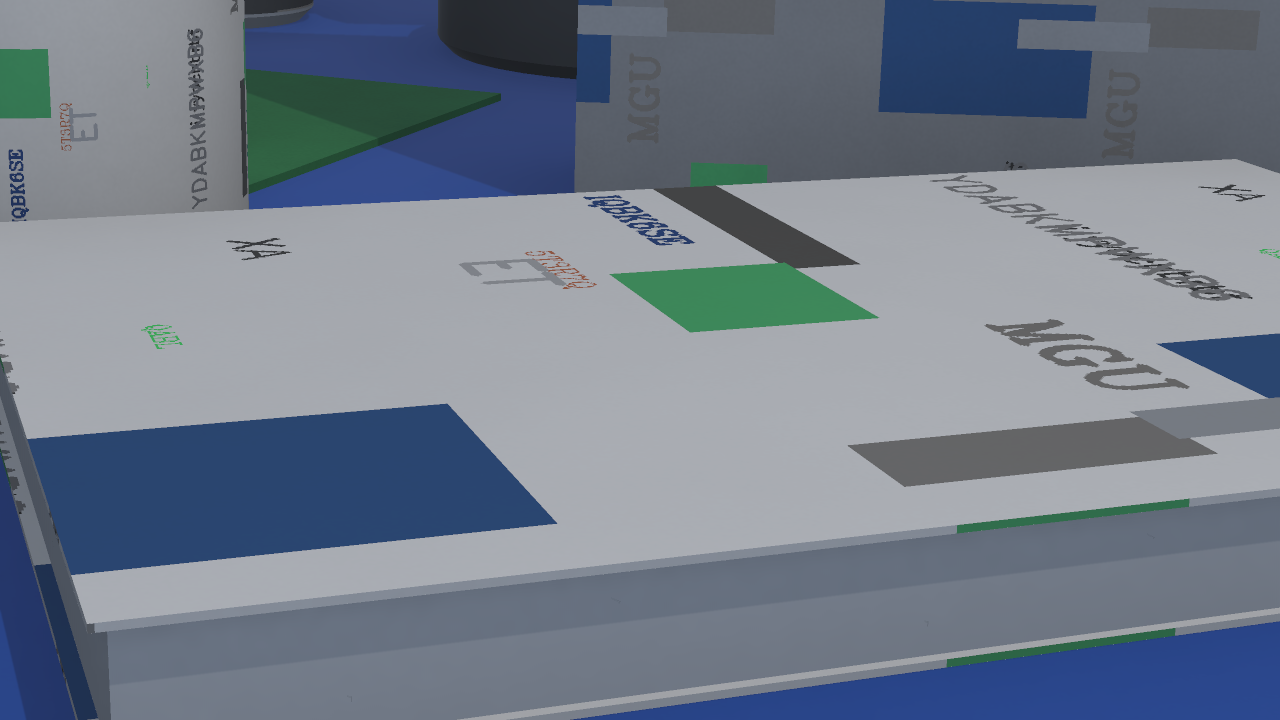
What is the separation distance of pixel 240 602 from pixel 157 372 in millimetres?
78

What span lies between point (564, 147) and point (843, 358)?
23.2 centimetres

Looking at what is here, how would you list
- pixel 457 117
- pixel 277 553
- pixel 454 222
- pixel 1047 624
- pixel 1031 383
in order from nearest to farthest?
pixel 277 553
pixel 1047 624
pixel 1031 383
pixel 454 222
pixel 457 117

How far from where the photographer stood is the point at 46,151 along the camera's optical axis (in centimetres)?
36.1

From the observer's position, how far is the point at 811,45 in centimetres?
44.0

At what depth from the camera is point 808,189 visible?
1.319ft

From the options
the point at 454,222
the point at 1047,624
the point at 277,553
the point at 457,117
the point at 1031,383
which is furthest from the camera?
the point at 457,117

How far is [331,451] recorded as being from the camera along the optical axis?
0.255 metres

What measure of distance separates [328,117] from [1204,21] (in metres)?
0.215

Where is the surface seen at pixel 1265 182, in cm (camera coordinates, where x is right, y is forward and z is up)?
(12.0, 42.0, 3.4)

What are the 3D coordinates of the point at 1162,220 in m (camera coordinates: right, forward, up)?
(0.092, 0.386, 0.025)

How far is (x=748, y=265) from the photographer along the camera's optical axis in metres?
0.346

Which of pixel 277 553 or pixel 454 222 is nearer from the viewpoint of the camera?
pixel 277 553

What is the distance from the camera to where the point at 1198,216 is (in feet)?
1.279

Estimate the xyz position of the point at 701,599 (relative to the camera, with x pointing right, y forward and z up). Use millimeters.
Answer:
(7, 231, -25)

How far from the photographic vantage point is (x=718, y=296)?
1.074 ft

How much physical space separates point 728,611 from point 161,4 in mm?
182

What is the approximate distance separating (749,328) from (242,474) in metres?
0.090

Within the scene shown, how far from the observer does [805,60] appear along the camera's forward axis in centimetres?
44.1

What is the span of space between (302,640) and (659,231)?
0.533 feet

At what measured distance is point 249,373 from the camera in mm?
283

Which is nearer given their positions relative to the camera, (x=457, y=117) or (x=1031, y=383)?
(x=1031, y=383)
